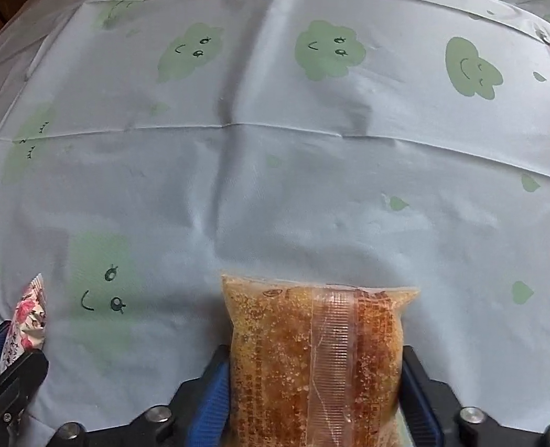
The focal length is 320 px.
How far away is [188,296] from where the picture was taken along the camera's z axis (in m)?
0.130

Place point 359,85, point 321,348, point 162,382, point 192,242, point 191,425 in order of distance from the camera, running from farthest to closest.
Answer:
point 359,85, point 192,242, point 162,382, point 321,348, point 191,425

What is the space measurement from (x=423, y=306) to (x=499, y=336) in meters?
0.040

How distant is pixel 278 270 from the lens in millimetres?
131

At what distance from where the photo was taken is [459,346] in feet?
0.360

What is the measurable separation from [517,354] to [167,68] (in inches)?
10.12

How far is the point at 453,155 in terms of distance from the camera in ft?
0.480

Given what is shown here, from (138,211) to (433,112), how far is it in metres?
0.164

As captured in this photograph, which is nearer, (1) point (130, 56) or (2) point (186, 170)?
(2) point (186, 170)

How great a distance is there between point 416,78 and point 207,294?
0.552ft

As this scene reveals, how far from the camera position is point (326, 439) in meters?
0.082

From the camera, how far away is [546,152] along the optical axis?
0.143 metres

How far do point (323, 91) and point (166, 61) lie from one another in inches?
4.37

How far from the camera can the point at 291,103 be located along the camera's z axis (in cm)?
16.7

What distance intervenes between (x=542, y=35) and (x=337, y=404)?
13.99 inches

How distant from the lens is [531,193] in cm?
13.4

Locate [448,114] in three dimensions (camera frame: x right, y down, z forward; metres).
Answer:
(0.096, -0.066, 0.157)

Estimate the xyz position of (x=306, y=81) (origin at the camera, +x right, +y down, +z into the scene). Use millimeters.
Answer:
(16, -82, 173)

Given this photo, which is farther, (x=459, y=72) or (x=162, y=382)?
(x=459, y=72)

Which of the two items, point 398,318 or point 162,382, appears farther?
point 162,382

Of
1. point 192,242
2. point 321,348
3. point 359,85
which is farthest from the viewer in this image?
point 359,85

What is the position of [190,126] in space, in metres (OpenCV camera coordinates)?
(-0.047, -0.054, 0.167)

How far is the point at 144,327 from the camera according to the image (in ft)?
0.414
